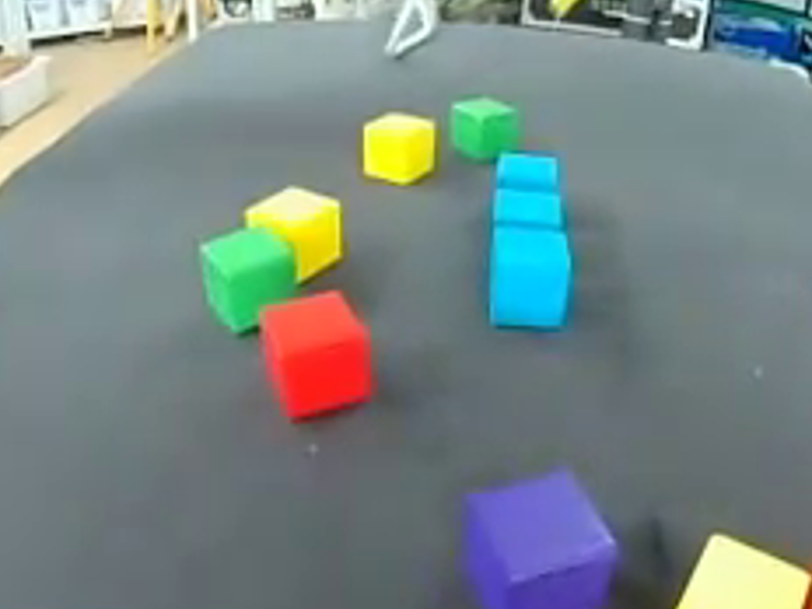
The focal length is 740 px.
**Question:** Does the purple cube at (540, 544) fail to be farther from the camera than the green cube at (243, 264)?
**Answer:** Yes.

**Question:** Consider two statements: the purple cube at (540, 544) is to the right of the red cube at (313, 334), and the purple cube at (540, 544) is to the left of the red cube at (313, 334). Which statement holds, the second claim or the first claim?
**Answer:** The first claim.

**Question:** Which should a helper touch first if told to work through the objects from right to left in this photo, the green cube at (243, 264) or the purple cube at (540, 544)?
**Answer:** The purple cube.

